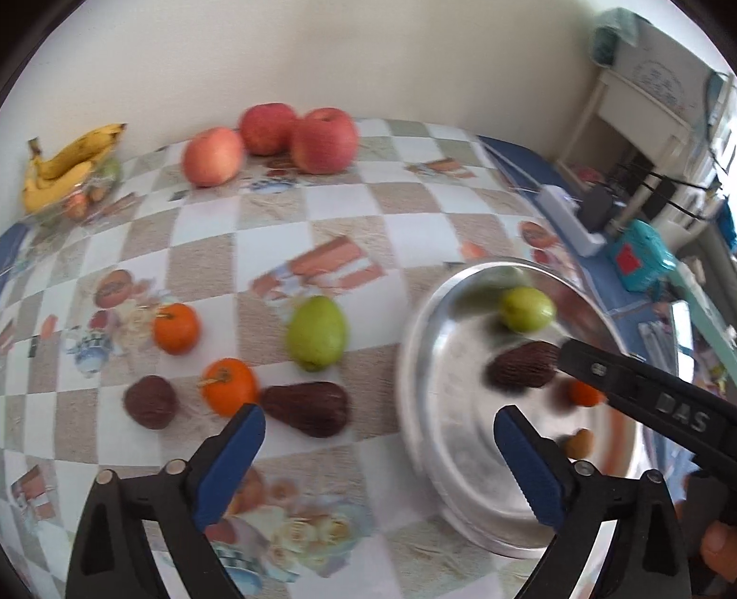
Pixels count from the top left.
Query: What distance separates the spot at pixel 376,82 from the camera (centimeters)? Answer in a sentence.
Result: Along the camera's viewing axis, the spot at pixel 376,82 is 34.6 cm out.
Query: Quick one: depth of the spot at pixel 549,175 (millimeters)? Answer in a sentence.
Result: The camera is separated from the spot at pixel 549,175 by 420 mm.
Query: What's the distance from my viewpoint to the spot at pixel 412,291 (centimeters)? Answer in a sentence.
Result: In camera coordinates, the spot at pixel 412,291 has a depth of 22.3 cm.
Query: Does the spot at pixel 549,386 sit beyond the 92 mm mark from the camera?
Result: yes
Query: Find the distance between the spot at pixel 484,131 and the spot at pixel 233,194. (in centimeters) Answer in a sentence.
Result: Taking depth into account, the spot at pixel 484,131 and the spot at pixel 233,194 are 44.4 cm apart.
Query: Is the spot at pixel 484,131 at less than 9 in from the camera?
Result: no
